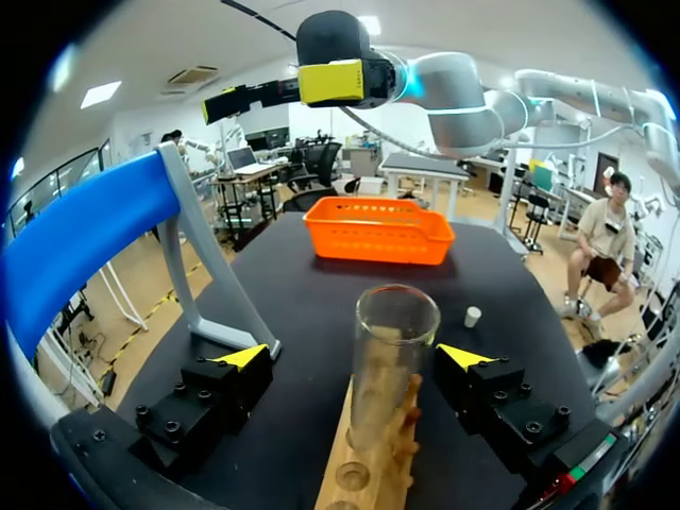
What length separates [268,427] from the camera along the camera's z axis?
18.5cm

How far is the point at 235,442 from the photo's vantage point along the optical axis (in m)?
0.162

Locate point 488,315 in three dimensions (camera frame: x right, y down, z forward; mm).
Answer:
(225, 81, 315)

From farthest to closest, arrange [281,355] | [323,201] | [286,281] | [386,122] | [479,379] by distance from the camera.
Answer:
[386,122] > [323,201] > [286,281] > [281,355] > [479,379]

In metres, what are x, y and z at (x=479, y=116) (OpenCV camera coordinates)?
(0.193, -0.223, 0.241)

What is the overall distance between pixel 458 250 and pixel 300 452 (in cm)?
49.8

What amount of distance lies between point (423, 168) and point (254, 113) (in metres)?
5.361

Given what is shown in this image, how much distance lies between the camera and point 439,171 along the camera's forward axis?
4.915 ft

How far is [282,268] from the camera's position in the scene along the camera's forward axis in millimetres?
438

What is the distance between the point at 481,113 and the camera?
0.780 ft

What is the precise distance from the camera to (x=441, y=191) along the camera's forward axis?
384.7 cm

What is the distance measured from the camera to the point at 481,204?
3.320m

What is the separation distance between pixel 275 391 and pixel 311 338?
0.092 m

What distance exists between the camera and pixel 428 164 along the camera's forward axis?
180.7cm

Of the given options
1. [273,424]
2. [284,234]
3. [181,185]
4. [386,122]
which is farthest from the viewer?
[386,122]

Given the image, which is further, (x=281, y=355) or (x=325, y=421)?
(x=281, y=355)

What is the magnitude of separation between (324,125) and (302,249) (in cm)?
515.0

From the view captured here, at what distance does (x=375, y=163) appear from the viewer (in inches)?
144.27

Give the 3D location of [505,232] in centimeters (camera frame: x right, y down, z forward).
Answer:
(175.1, -38.1, 211.2)

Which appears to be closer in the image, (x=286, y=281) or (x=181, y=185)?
(x=181, y=185)

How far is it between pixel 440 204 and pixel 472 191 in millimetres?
1337

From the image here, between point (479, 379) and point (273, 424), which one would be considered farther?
point (273, 424)

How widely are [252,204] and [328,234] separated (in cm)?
229.9
